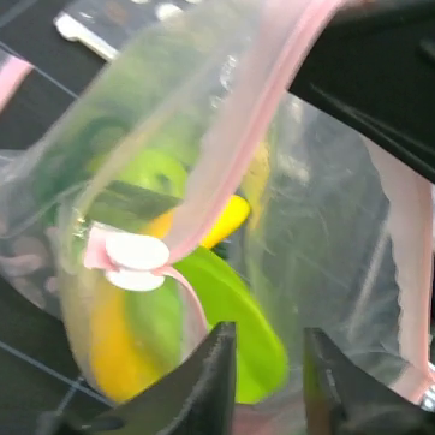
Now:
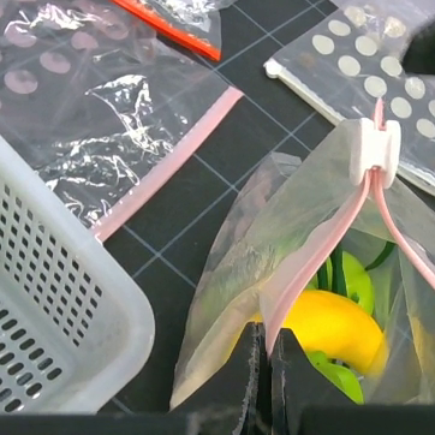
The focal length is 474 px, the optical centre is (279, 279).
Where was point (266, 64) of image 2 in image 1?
[58, 21]
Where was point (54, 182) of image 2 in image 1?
out of view
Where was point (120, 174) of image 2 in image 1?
out of view
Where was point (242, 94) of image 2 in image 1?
[29, 66]
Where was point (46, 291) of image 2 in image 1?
out of view
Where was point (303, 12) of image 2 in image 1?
out of view
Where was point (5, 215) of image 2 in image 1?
out of view
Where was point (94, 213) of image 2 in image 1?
out of view
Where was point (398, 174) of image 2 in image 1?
hidden
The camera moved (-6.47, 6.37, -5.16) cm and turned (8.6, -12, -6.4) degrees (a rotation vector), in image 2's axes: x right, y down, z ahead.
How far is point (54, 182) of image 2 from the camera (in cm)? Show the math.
In image 1: out of view, so can't triangulate
Estimated depth ~ 37.8 cm
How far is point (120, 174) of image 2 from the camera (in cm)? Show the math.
In image 1: out of view, so can't triangulate
Estimated depth ~ 40.5 cm
